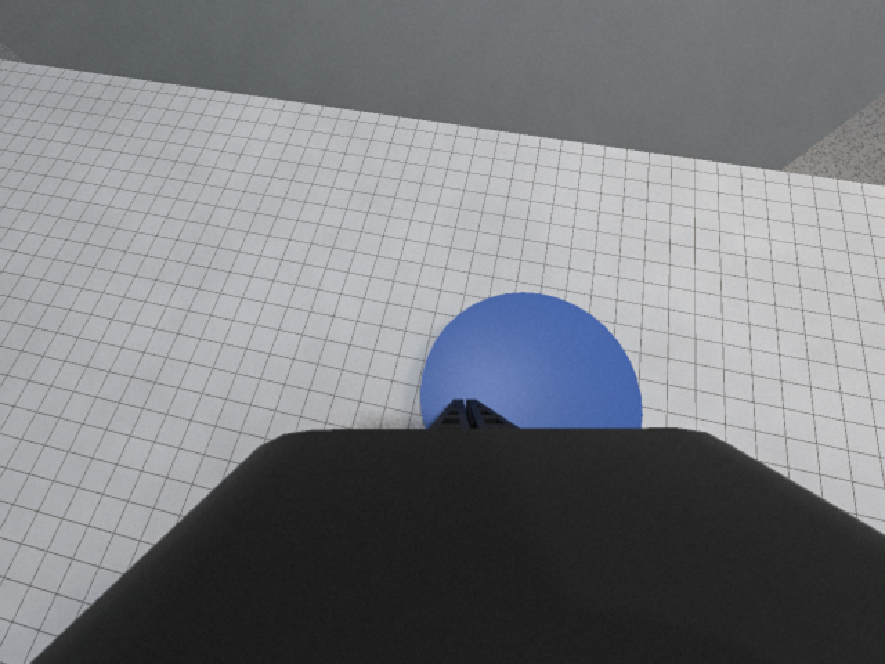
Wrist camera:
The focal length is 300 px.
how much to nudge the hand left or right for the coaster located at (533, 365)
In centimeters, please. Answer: Right 3.4 cm.
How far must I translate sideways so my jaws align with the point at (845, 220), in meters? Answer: Right 0.210 m.
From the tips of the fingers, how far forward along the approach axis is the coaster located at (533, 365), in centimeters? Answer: 2.3 cm.
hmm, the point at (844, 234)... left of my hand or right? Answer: Right.
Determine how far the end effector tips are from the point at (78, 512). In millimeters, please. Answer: 178 mm.
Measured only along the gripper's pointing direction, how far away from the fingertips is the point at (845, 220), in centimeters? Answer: 5.6 cm.
